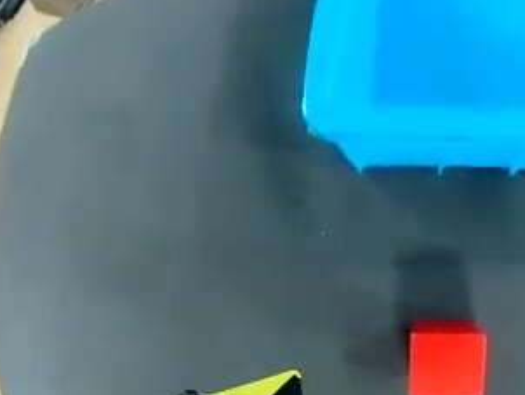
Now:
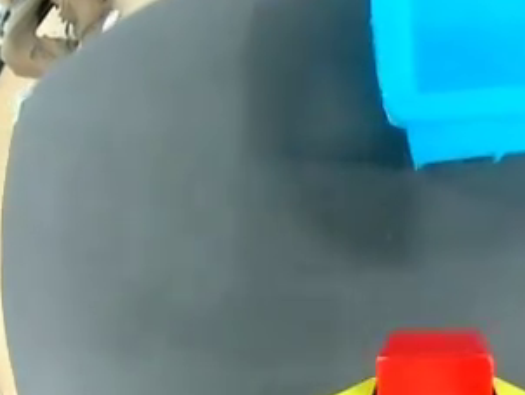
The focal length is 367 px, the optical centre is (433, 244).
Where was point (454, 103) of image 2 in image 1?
[371, 115]
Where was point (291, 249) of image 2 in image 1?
[233, 230]
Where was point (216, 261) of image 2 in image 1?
[168, 230]
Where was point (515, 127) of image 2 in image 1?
[449, 143]
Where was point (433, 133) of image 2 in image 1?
[364, 139]
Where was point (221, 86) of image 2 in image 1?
[201, 61]
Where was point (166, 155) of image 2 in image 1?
[141, 122]
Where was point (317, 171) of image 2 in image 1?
[269, 158]
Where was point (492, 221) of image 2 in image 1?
[426, 233]
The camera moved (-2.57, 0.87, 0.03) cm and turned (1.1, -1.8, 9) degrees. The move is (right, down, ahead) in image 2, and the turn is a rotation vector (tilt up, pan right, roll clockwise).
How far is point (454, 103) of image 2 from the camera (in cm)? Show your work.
Same point in image 1: (371, 115)
Lens distortion: too large to triangulate
Depth ~ 9.8 cm
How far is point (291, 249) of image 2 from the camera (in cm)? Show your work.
Same point in image 1: (233, 230)
Lens distortion: too large to triangulate
Depth ~ 16.3 cm
